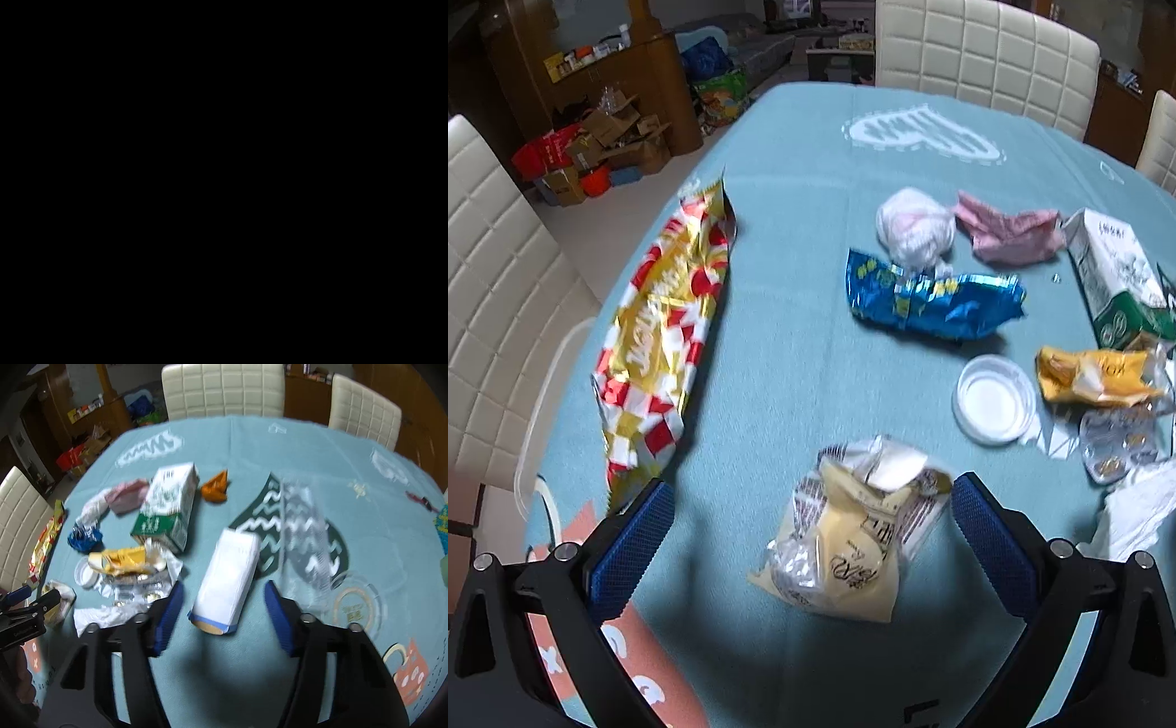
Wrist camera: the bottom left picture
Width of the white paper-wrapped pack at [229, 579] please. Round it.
Around 4 centimetres across.

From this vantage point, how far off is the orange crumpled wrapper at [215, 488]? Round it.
Roughly 20 centimetres.

